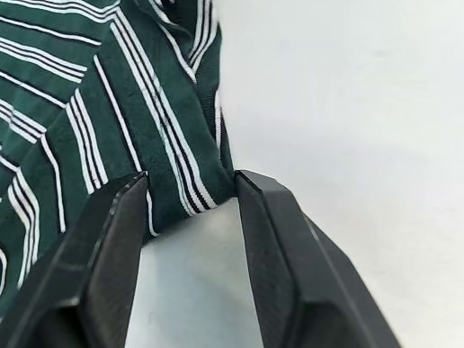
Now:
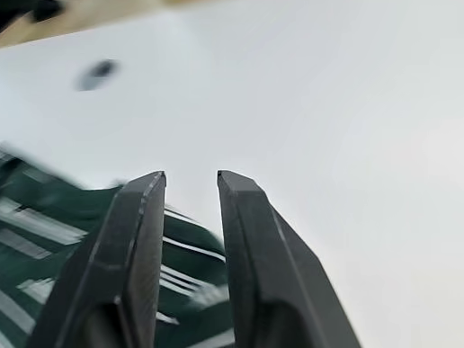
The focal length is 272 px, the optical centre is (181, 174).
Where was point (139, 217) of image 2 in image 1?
on the gripper
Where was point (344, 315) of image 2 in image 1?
on the gripper
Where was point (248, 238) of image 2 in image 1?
on the gripper
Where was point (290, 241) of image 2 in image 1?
on the gripper
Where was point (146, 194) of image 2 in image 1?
on the gripper
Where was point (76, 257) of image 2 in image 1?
on the gripper
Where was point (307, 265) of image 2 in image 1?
on the gripper
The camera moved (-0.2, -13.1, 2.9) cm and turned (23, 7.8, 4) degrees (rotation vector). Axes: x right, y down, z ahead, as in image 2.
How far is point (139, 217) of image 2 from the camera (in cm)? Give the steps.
In image 1: it moves with the camera, so can't triangulate
Depth by eye ≈ 6.7 cm
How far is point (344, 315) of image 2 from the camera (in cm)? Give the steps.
In image 1: it moves with the camera, so can't triangulate
Depth by eye ≈ 5.4 cm
